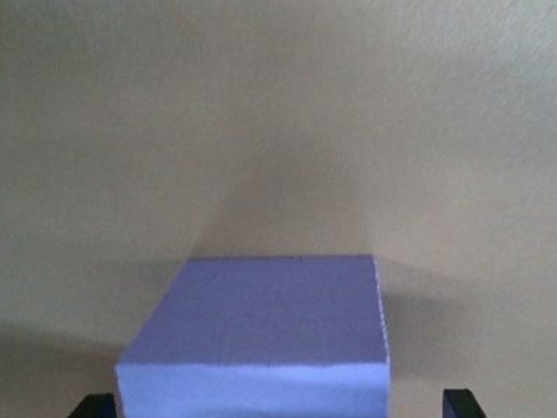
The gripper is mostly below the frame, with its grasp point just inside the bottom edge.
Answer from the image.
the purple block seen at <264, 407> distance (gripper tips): 5.0 centimeters
